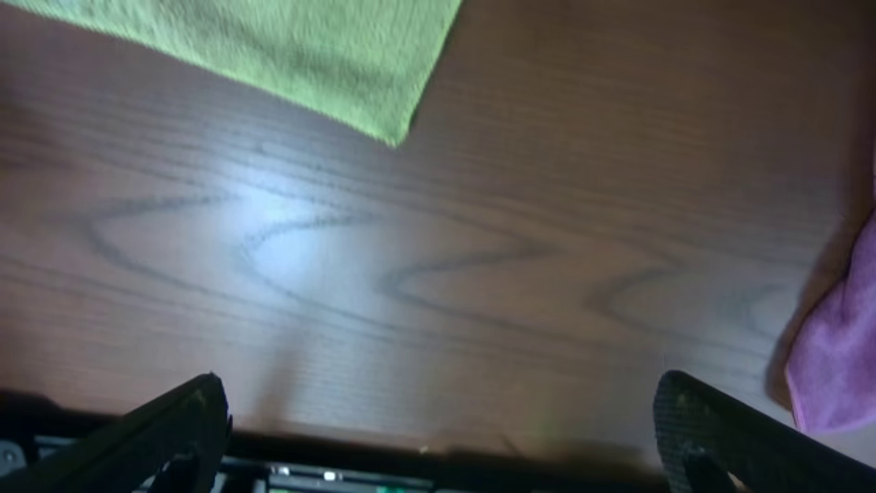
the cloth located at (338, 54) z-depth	22.8 centimeters
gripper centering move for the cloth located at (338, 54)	5.0 centimeters left / 6.6 centimeters up
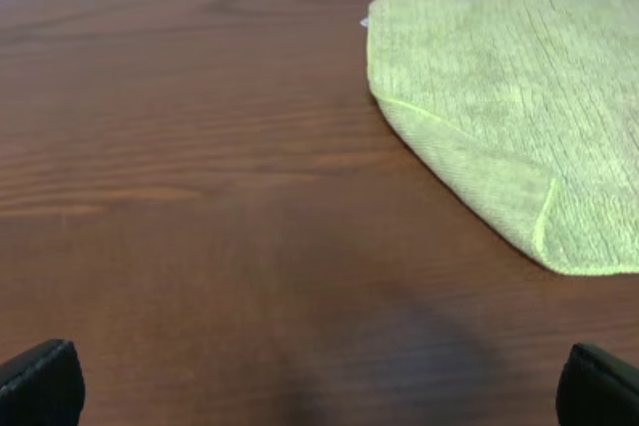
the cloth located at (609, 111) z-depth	34.5 centimeters
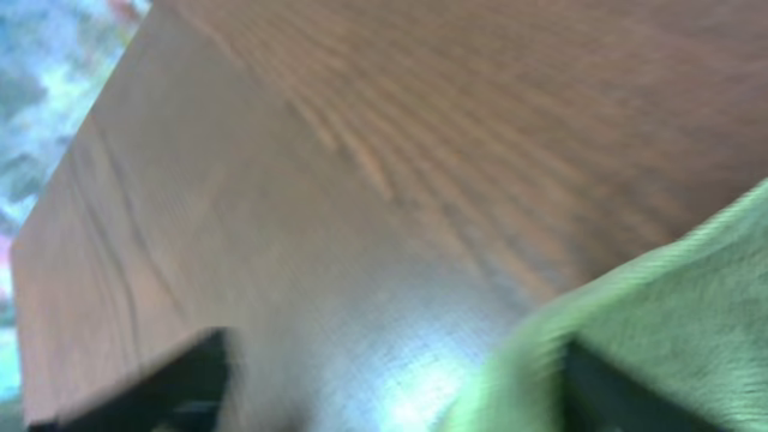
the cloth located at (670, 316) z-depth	13.6 centimeters
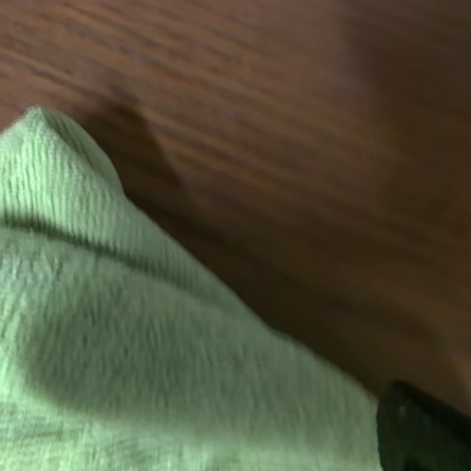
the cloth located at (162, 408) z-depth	12.9 centimeters
